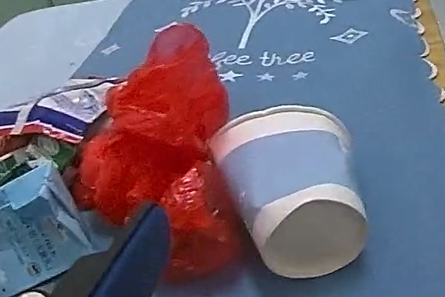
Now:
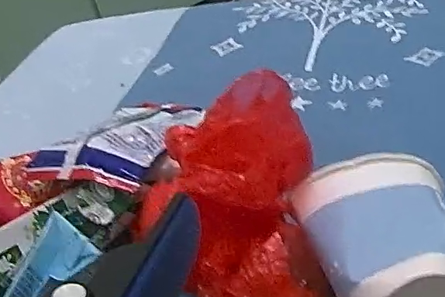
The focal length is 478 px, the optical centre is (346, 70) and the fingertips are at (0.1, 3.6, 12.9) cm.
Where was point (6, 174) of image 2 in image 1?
out of view
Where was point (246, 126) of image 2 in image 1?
[168, 71]
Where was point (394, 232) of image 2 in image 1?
[296, 168]
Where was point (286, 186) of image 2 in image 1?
[205, 132]
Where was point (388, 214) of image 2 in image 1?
[292, 153]
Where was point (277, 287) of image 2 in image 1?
[191, 215]
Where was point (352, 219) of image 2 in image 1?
[260, 157]
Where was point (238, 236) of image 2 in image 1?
[159, 170]
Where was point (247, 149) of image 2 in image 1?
[169, 92]
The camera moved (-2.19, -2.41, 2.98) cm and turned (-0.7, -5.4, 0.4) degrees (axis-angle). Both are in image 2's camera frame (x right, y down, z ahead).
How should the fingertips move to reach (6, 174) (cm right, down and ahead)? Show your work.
Same point in image 1: out of view, so can't triangulate
Depth: about 24.8 cm
Right of the camera: about -22.2 cm
Down from the camera: about 6.8 cm
From the fingertips = (right, down, depth) - fingertips = (-22.2, 6.8, 24.8) - (0.1, 3.6, 12.9) = (-22.3, 3.2, 11.9) cm
Between the fingers? no
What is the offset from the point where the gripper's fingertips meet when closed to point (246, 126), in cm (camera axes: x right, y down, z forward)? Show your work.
Same point in image 1: (168, 71)
Lens distortion: small
With the camera's turn undone = (168, 71) rotated by (0.7, 5.4, -0.4) degrees = (218, 66)
Shift in y = 66 - 126 = -60 px
Pixels from centre = 66 - 70 = -4 px
Depth = (focal length * move down - pixels from centre * move ahead) / shift = (478 * (-2.41) - (-4) * 2.98) / (-60) = (-1151.98 - (-11.92)) / (-60) = -1140.06 / (-60) = 19.0 cm
Right of the camera = (x - centre x) * depth / focal length = (246 - 346) * 19.0 / 478 = -4.0 cm
Down from the camera = (y - centre y) * depth / focal length = (126 - 70) * 19.0 / 478 = 2.2 cm
From the fingertips = (right, down, depth) - fingertips = (-4.0, 2.2, 19.0) - (0.1, 3.6, 12.9) = (-4.1, -1.4, 6.1) cm
Between the fingers? no
